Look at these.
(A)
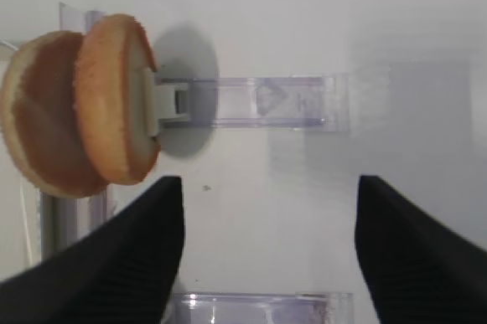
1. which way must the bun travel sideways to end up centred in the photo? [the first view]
right
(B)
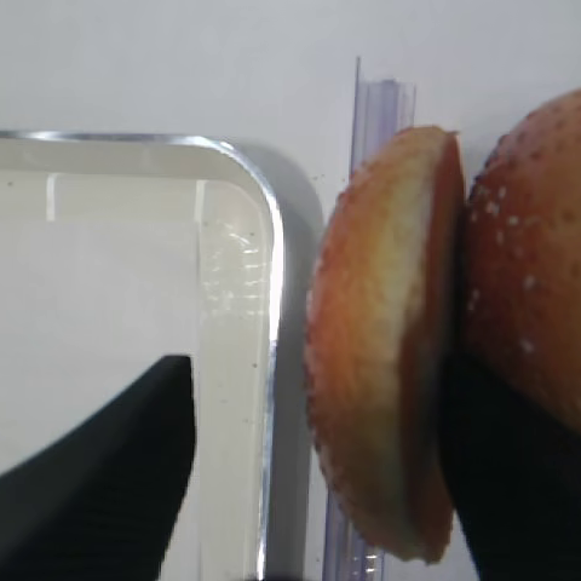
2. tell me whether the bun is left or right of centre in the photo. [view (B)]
right
